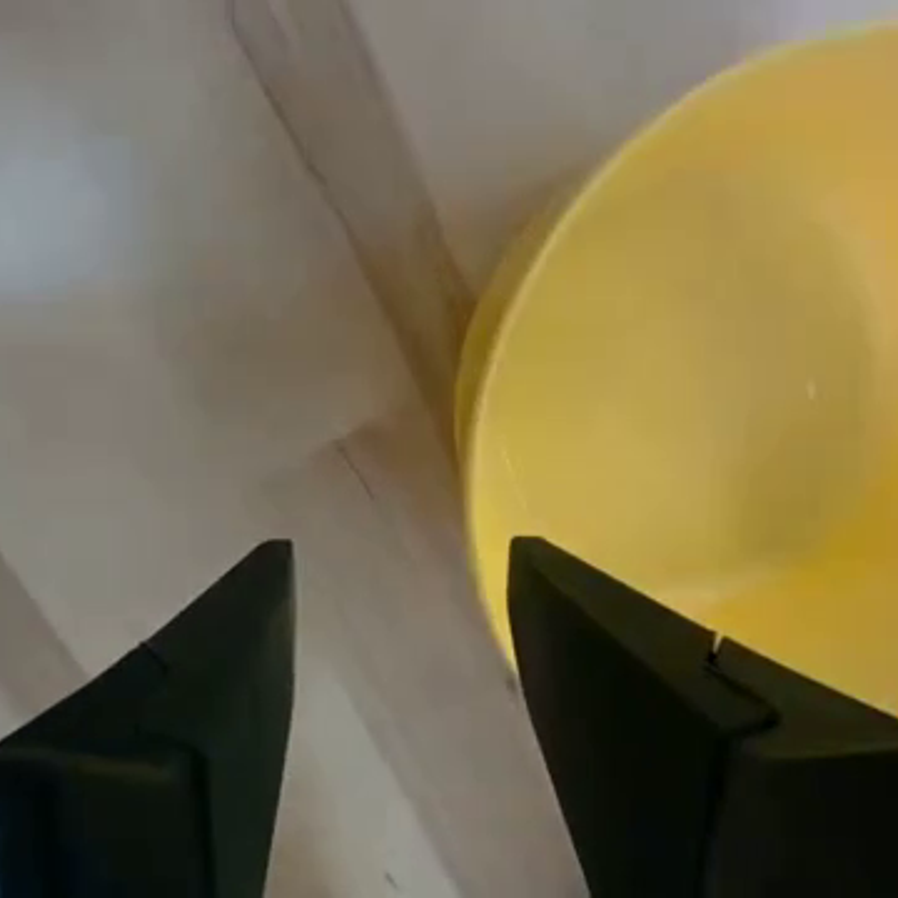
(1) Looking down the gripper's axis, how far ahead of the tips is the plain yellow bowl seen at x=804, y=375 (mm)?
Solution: 67 millimetres or so.
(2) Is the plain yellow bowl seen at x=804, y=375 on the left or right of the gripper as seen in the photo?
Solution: That's right.
